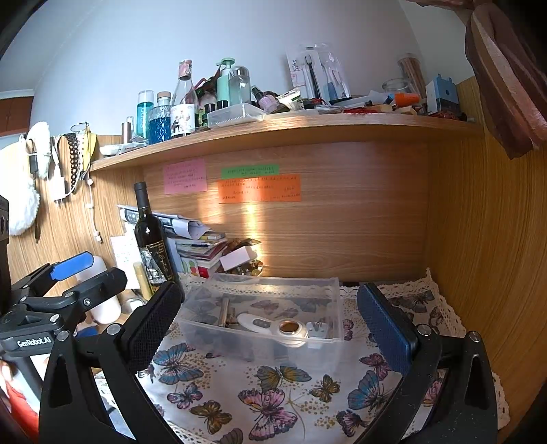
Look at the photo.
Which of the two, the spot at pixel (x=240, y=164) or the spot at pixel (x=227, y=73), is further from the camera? The spot at pixel (x=240, y=164), it's more distant.
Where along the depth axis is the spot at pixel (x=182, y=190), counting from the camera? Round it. Roughly 55 cm from the viewpoint.
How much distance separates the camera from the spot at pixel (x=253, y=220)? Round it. Somewhere near 52 cm.
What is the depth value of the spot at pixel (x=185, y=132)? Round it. Looks like 31 cm.
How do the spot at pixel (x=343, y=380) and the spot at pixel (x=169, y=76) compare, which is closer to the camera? the spot at pixel (x=343, y=380)
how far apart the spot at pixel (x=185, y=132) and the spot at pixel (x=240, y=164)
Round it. ~19 cm
